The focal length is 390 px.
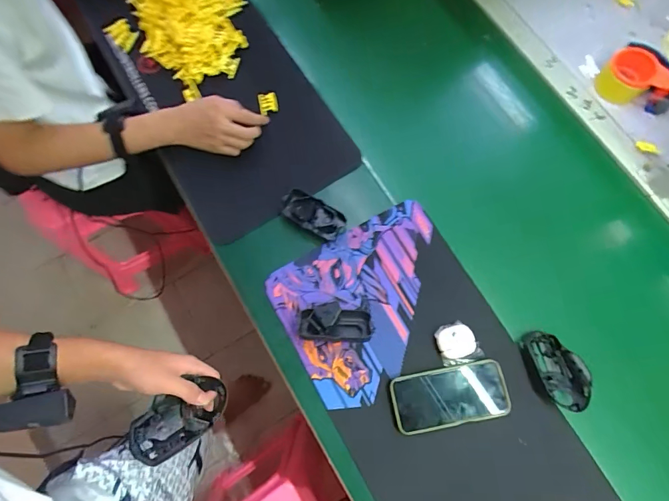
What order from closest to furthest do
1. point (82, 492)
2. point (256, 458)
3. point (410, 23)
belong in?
1. point (82, 492)
2. point (410, 23)
3. point (256, 458)

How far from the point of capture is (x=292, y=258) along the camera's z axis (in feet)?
2.080

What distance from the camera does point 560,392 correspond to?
1.889 feet

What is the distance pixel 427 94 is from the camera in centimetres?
121.5

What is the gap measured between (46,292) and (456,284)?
1.349 meters

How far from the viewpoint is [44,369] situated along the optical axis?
0.416 m

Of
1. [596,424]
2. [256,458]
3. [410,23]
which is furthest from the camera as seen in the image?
[256,458]

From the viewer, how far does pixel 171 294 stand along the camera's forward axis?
1368 millimetres

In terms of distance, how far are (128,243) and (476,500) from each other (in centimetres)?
122.5

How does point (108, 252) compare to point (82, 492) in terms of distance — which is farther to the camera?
point (108, 252)

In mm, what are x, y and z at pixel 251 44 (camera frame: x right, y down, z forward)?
(-152, -378, 706)

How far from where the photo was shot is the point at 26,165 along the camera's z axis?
62.3 centimetres

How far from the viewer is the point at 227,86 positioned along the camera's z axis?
720 millimetres

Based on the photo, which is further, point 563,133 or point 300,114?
point 563,133

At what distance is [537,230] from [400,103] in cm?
62.3

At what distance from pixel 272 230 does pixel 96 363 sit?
31.0 cm

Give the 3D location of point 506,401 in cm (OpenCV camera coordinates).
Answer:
(25.1, 22.1, 56.3)

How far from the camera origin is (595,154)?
1055mm

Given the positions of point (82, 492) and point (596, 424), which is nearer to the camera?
point (82, 492)

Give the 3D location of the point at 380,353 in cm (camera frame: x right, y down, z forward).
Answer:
(7.0, 15.8, 59.2)

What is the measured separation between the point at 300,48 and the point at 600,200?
975 mm

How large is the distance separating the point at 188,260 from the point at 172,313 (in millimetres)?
223

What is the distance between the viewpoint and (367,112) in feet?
4.399
